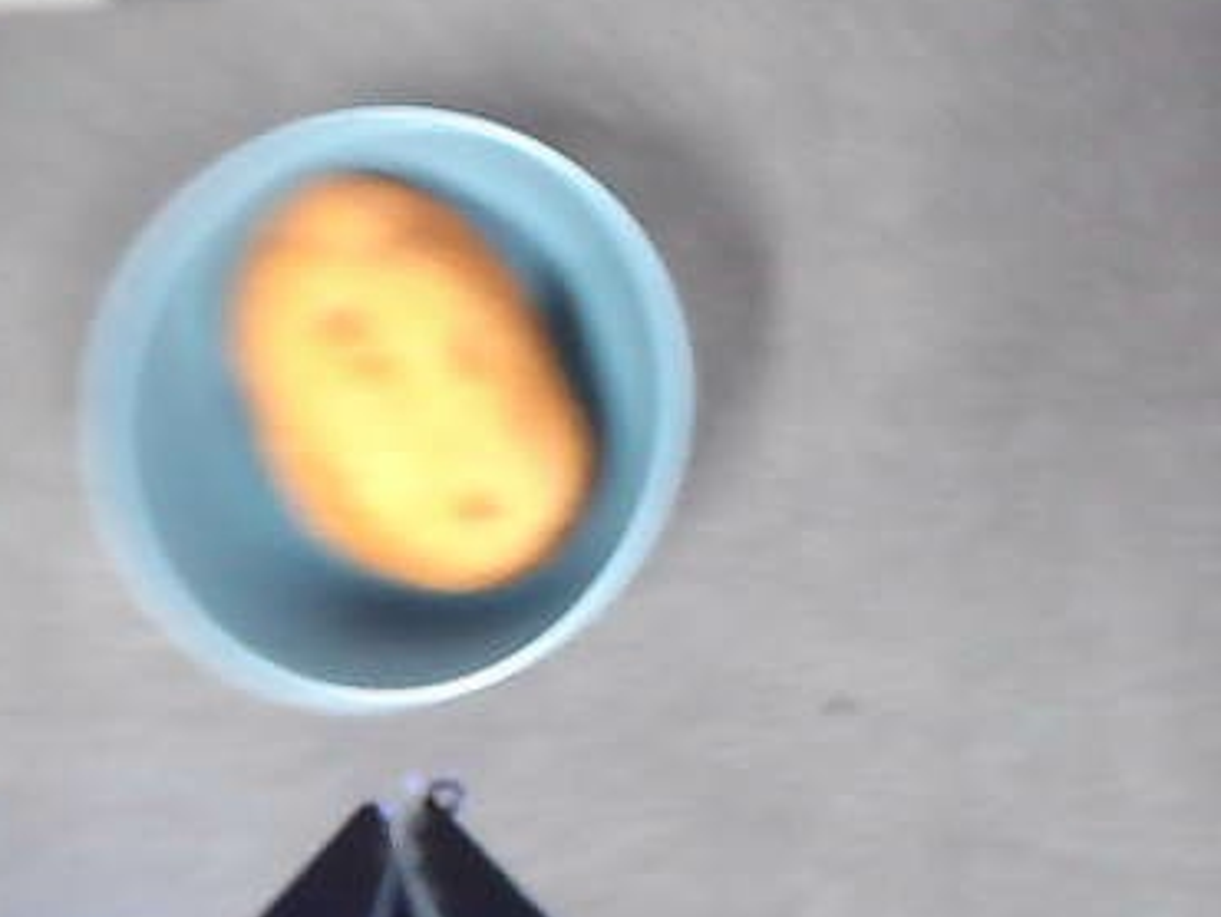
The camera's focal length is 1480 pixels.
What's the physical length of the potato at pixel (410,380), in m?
0.093 meters

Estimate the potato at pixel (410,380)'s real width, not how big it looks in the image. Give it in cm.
6.5 centimeters

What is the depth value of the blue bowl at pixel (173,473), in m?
0.324 meters

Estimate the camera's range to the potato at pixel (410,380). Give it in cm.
29.6 centimeters

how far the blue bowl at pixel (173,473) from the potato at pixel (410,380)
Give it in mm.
61 millimeters

